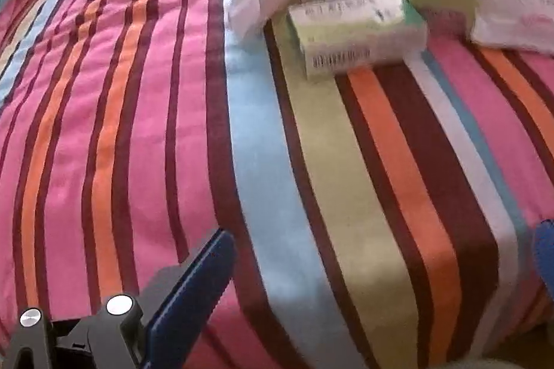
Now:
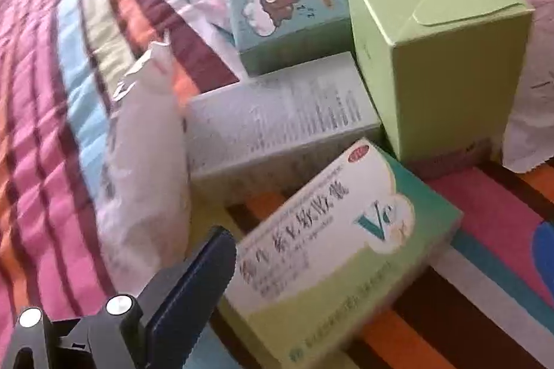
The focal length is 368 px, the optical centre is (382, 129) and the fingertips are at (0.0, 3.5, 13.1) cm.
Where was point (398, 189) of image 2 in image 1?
[400, 8]
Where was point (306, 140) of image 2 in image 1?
out of view
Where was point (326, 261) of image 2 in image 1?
[349, 17]
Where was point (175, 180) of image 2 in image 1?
out of view
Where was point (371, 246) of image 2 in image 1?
[374, 19]
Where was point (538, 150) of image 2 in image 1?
[494, 37]
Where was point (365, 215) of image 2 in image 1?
[379, 10]
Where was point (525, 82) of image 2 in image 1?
out of view
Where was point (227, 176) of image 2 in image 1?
out of view
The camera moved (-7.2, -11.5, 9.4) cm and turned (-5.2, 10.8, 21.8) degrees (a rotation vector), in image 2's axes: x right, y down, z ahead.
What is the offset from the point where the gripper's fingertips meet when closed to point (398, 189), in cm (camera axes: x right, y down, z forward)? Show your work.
In image 1: (400, 8)
Lens distortion: small
With the camera's turn undone = (400, 8) rotated by (5.2, -10.8, -21.8) degrees = (276, -17)
Disparity in y = -17 - 189 = -206 px
Pixels from centre = -17 - 129 = -146 px
Depth = (focal length · move down - pixels from centre · move ahead) / disparity = (368 · (-11.5) - (-146) · 9.4) / (-206) = (-4232 - (-1372.4)) / (-206) = -2859.6 / (-206) = 13.9 cm
Right of the camera = (x - centre x) · depth / focal length = (398 - 382) · 13.9 / 368 = 0.6 cm
Down from the camera = (y - centre y) · depth / focal length = (189 - 129) · 13.9 / 368 = 2.3 cm
From the fingertips = (right, down, depth) - fingertips = (0.6, 2.3, 13.9) - (0.0, 3.5, 13.1) = (0.6, -1.2, 0.8) cm
Between the fingers? maybe
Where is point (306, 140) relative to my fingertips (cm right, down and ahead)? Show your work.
In image 1: out of view, so can't triangulate
Depth ≈ 14.5 cm
Right of the camera = (x - centre x) · depth / focal length = (306 - 382) · 14.5 / 368 = -3.0 cm
Down from the camera = (y - centre y) · depth / focal length = (140 - 129) · 14.5 / 368 = 0.4 cm
From the fingertips = (right, down, depth) - fingertips = (-3.0, 0.4, 14.5) - (0.0, 3.5, 13.1) = (-3.0, -3.1, 1.4) cm
Between the fingers? no
